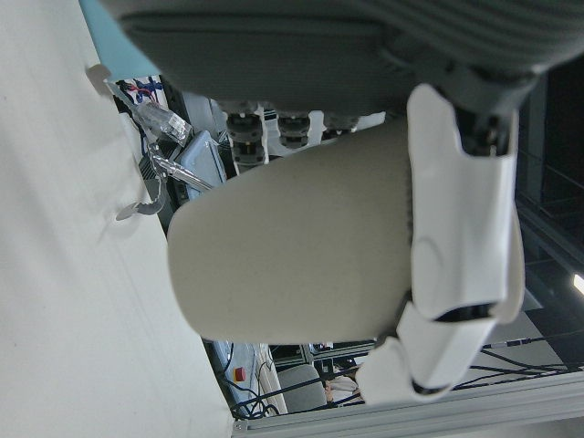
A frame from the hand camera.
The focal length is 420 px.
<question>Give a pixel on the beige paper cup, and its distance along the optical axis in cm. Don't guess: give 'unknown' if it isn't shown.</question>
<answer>(293, 252), 10.7 centimeters</answer>
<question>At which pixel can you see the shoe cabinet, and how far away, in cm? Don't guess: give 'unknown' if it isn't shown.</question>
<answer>unknown</answer>
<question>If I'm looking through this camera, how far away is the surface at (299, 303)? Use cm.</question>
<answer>10.9 centimeters</answer>
